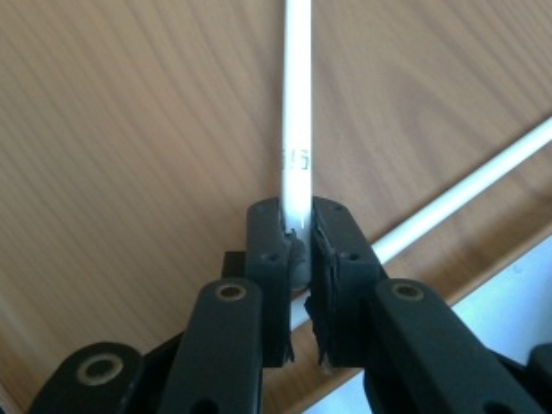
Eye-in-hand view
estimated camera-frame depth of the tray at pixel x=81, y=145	11.0 cm
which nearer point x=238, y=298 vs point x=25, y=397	point x=238, y=298
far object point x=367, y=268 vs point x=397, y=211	point x=397, y=211
